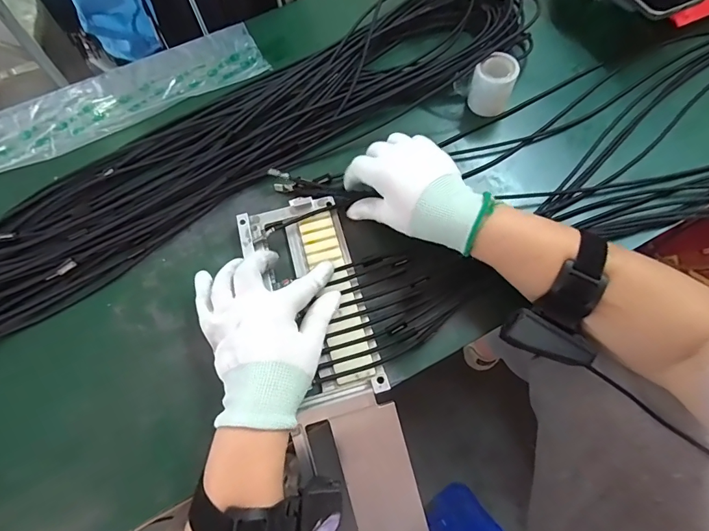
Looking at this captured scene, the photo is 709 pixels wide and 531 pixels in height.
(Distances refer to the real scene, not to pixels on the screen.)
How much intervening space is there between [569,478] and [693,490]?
0.092 meters

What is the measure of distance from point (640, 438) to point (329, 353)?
27.1cm

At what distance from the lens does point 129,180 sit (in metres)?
0.447

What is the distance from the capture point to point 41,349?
1.270ft

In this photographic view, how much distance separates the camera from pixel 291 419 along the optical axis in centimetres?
30.7

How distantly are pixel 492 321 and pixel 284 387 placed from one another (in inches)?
7.25

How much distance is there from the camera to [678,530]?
34.9cm

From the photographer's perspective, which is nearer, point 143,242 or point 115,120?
point 143,242

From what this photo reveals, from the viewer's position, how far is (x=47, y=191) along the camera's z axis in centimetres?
45.5

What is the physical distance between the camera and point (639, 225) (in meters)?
0.402

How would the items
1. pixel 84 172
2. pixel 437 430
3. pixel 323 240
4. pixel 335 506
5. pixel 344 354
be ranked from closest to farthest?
1. pixel 335 506
2. pixel 344 354
3. pixel 323 240
4. pixel 84 172
5. pixel 437 430

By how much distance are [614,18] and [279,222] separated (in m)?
0.464

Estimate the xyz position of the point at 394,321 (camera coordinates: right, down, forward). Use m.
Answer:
(0.036, 0.050, 0.380)

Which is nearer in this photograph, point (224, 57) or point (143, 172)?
point (143, 172)

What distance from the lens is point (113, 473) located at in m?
0.342

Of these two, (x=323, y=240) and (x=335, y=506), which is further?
(x=323, y=240)

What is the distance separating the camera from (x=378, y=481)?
351mm

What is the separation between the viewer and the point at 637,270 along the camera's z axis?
1.051 feet

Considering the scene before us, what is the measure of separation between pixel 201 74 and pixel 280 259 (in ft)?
0.909

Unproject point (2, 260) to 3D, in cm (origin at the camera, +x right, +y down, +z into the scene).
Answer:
(-34.0, -0.5, 40.9)

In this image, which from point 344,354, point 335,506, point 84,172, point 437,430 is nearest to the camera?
point 335,506

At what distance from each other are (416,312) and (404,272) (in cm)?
3.9

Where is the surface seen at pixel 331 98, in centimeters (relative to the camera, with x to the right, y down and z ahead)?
(-2.6, -19.4, 48.1)
